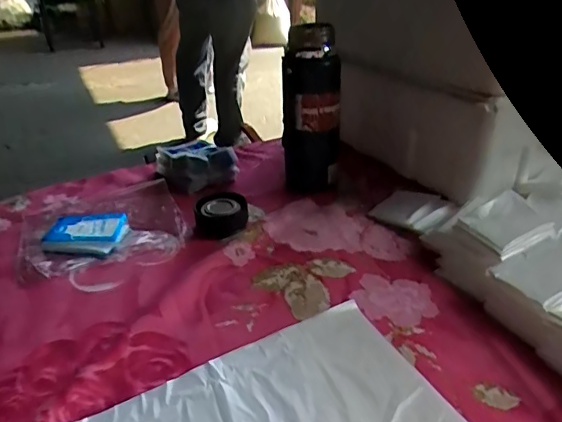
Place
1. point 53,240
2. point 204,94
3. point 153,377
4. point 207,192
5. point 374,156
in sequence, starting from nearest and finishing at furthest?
point 153,377 < point 53,240 < point 207,192 < point 374,156 < point 204,94

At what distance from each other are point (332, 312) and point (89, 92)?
1.60 meters

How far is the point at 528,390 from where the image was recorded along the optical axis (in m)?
0.42

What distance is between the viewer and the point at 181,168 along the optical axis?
2.330 feet

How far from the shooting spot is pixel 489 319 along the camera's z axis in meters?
0.49

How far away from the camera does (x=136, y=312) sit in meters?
0.51

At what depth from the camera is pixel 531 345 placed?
0.46m

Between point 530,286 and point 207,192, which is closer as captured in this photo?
point 530,286

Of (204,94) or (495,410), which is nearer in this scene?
(495,410)

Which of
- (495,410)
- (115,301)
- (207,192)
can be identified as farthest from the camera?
(207,192)

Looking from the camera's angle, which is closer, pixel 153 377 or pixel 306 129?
pixel 153 377

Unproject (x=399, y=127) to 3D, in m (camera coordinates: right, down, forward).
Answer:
(0.169, -0.119, 0.710)

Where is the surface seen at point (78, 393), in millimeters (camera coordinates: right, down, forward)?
(-171, 155, 424)

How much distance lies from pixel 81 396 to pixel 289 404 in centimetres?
17.6

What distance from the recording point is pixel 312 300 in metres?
0.52

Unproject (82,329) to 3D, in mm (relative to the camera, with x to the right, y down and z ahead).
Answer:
(-197, 118, 498)

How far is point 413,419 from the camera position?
0.40 m

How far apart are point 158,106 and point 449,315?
68.23 inches

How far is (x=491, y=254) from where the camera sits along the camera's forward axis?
513 millimetres

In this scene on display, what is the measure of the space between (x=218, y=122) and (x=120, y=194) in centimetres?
140.8

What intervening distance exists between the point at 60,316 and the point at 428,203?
0.45 metres

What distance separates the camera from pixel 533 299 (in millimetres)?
450

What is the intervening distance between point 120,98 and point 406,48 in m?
1.42
